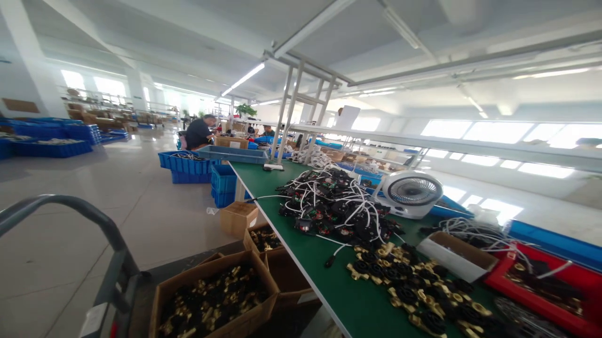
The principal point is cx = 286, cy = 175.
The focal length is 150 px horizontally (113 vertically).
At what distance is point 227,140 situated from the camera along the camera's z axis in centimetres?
156.9

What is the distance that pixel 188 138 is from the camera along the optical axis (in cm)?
234.9

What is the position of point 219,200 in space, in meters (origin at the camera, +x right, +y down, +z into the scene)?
(-0.721, 0.364, 1.599)

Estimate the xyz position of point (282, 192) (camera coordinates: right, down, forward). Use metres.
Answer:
(-0.019, 0.111, 0.708)

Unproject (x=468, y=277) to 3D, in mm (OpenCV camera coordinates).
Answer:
(484, 364, 394)

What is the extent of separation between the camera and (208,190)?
197.5 cm

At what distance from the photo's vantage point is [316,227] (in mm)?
514

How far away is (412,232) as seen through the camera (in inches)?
26.54

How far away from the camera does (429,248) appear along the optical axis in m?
0.455

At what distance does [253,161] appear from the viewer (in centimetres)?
127.7

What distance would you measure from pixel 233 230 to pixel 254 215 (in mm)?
212

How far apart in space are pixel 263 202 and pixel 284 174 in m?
0.824

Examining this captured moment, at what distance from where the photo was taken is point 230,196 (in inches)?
63.14

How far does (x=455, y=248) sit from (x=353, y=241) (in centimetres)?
35.3

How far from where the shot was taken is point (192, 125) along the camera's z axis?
2.248 metres
